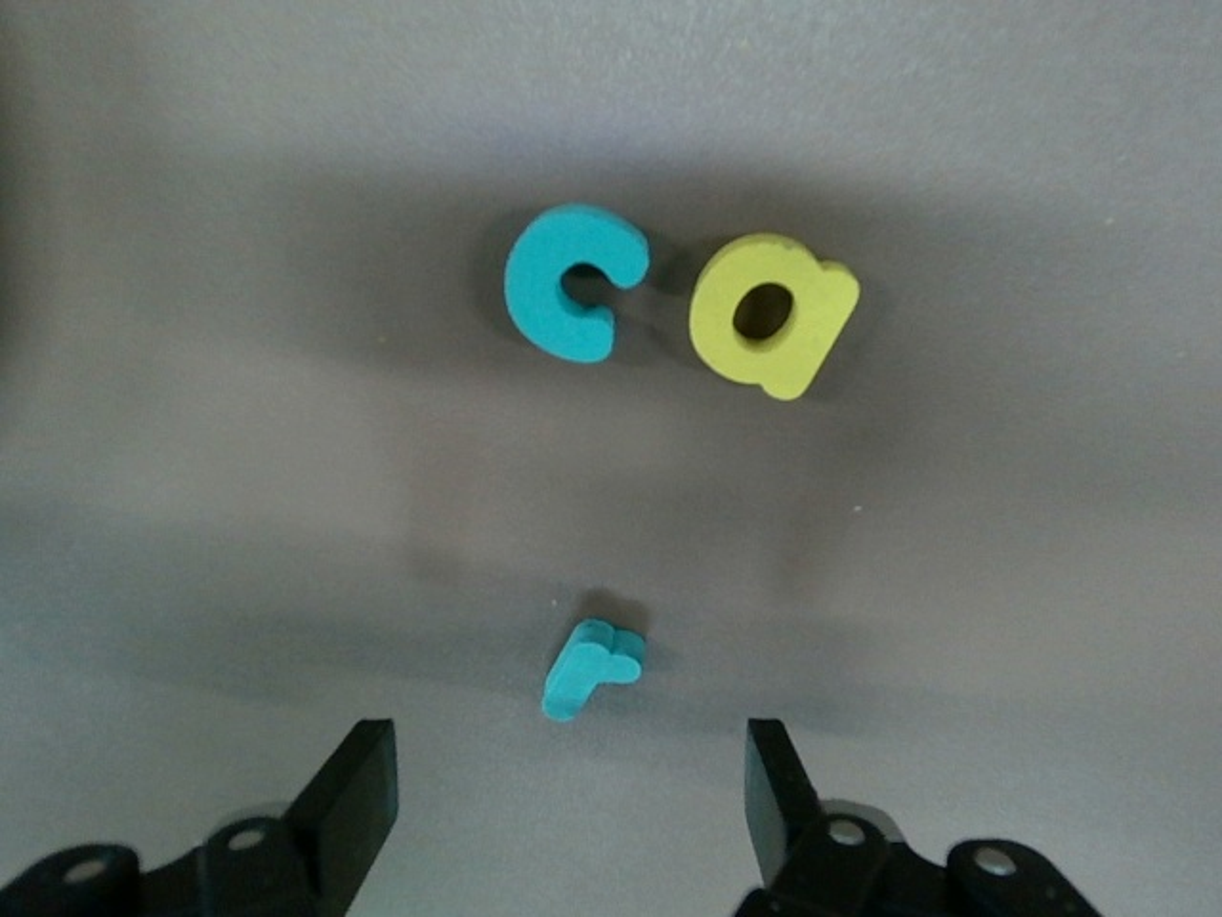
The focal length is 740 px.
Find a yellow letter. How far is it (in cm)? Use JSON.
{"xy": [783, 363], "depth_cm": 12.6}
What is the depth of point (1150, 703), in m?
0.165
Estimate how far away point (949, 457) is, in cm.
14.0
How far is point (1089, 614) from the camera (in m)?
0.154
